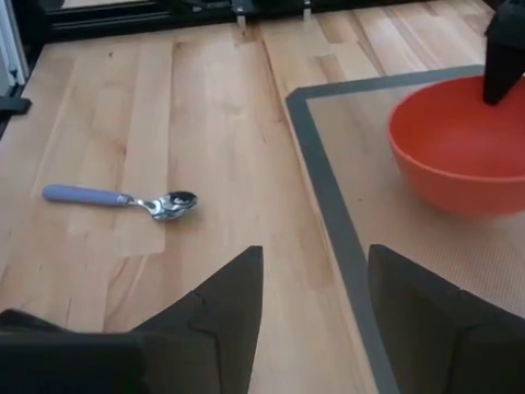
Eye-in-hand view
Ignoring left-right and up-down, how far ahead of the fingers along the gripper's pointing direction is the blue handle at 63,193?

About 232 mm.

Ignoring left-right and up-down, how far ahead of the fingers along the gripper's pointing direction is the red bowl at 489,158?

About 234 mm.

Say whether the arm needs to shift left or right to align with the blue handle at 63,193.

Left, no doubt.

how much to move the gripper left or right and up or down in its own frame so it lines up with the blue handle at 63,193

Move 231 mm to the left and 60 mm down.

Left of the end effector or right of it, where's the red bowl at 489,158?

Pretty sure it's right.

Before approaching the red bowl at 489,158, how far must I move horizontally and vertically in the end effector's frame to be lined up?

Aligning the claw with the red bowl at 489,158 in the gripper's own frame takes 183 mm to the right and 25 mm down.

